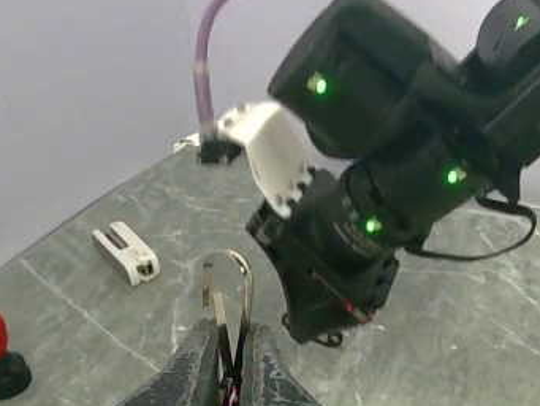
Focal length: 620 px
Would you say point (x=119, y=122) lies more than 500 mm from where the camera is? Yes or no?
yes
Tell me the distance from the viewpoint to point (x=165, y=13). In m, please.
0.881 m
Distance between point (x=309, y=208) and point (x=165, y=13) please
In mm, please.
586 mm
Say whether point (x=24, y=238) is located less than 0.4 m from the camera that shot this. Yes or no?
no
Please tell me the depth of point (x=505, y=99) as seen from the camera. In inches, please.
11.6 in
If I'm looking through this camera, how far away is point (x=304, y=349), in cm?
54.4 cm
